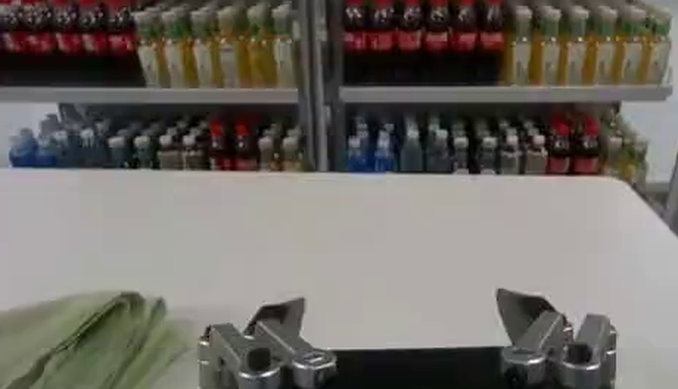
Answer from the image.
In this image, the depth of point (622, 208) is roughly 547 millimetres.
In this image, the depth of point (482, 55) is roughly 1282 millimetres.
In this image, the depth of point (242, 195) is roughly 617 millimetres.
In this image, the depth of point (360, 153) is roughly 1399 millimetres.
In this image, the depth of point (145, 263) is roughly 492 millimetres.
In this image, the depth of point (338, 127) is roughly 1356 millimetres.
